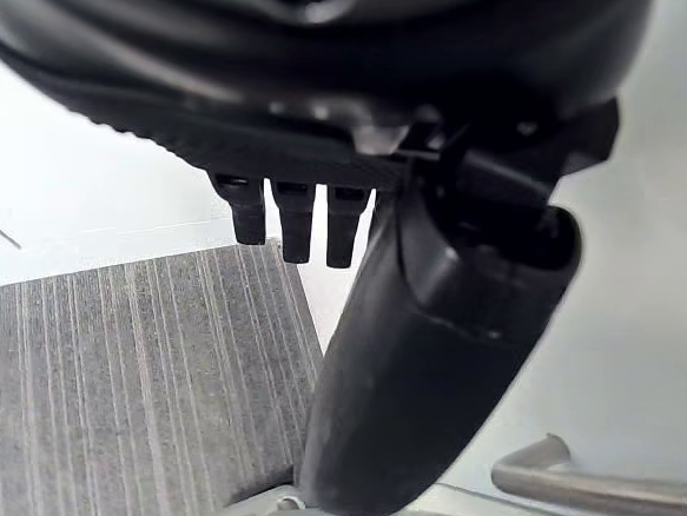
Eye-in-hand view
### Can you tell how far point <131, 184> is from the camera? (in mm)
536 millimetres

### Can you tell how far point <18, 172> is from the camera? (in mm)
453 millimetres

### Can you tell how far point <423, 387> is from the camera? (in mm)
59 millimetres

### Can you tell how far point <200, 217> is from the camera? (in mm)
658 millimetres

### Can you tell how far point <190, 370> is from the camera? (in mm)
631 millimetres

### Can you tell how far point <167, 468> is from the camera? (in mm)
569 millimetres

